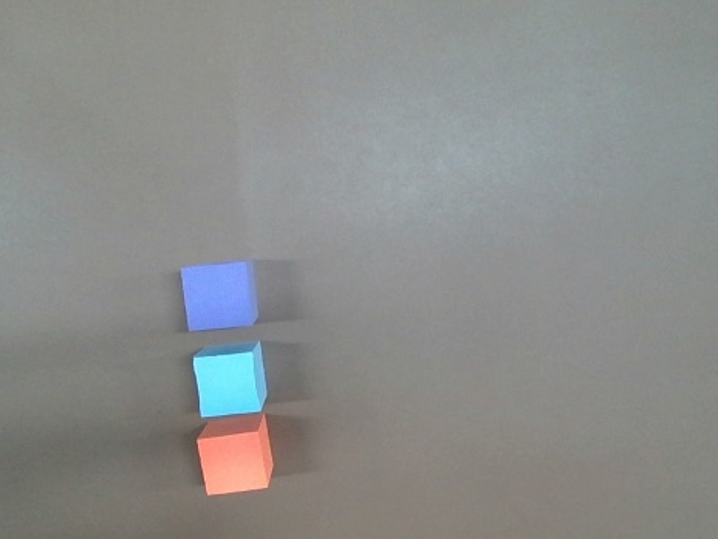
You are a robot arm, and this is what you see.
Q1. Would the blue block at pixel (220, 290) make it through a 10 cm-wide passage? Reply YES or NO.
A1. YES.

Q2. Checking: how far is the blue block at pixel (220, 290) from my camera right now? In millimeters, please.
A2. Roughly 554 mm.

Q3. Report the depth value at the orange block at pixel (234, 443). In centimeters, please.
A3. Roughly 58.8 cm.

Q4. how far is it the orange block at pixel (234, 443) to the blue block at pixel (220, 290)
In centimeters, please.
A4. Roughly 15.1 cm.

